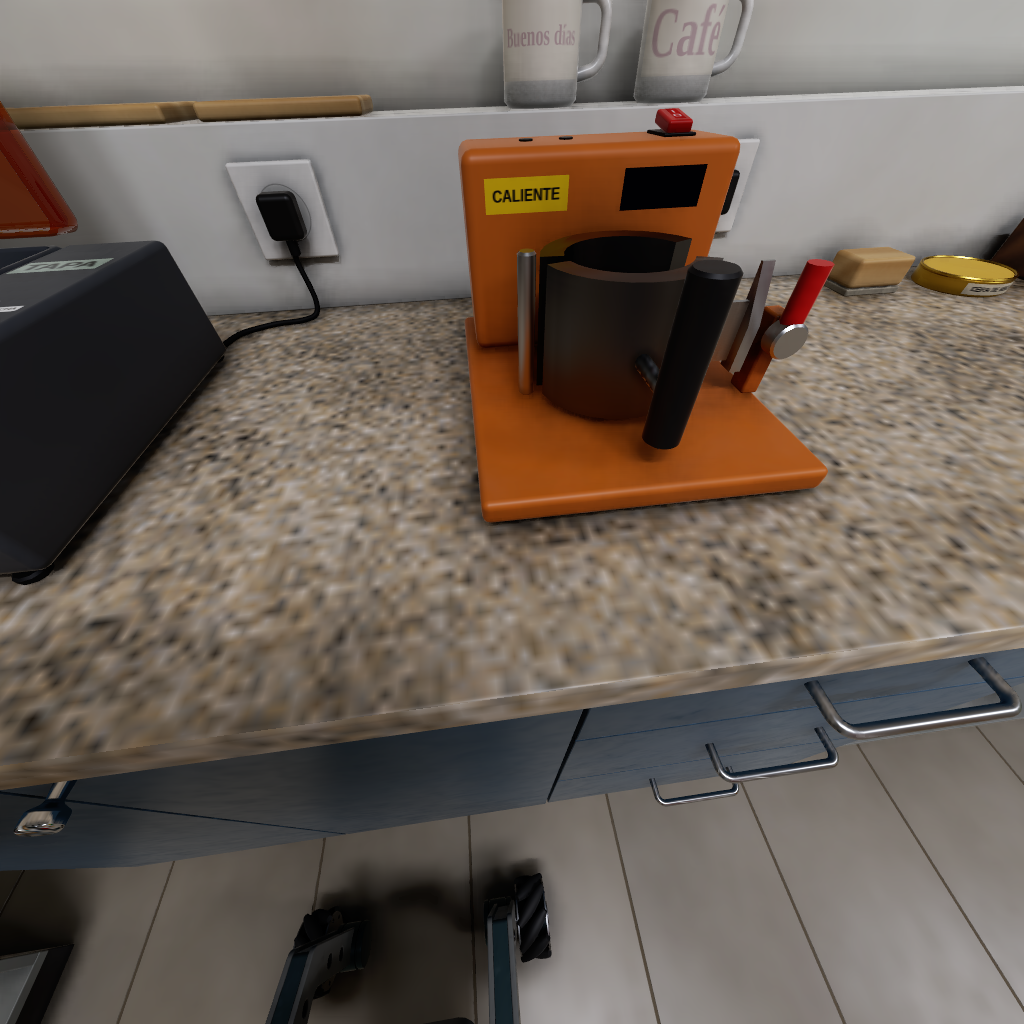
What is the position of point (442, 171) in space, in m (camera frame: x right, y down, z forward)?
(-0.075, -0.366, 0.412)

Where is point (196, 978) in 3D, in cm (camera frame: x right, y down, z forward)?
(-58.3, 86.2, 70.8)

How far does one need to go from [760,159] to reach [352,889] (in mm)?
1365

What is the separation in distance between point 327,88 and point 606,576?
64.8 centimetres

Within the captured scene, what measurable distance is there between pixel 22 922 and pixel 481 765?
115.5 centimetres

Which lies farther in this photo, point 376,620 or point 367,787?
point 367,787

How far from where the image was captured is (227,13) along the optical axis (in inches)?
16.05

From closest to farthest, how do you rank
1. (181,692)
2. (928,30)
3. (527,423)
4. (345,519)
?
(181,692), (345,519), (527,423), (928,30)

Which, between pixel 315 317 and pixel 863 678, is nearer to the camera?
pixel 863 678

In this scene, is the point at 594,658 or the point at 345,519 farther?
the point at 345,519

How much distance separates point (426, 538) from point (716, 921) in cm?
102.5

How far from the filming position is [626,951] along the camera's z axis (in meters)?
0.718

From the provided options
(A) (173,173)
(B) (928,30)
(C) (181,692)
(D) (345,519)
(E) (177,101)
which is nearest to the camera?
(C) (181,692)

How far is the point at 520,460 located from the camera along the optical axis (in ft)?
0.822

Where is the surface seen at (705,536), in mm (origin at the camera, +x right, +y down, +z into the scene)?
(119, 15, 236)

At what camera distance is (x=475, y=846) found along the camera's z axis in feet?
2.697

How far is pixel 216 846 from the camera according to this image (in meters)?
0.644

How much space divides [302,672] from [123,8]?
2.311 ft

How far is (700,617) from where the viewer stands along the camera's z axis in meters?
0.200

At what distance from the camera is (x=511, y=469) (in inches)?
9.65

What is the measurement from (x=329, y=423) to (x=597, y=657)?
281mm

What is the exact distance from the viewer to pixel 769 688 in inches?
11.72

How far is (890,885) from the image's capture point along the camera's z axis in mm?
768
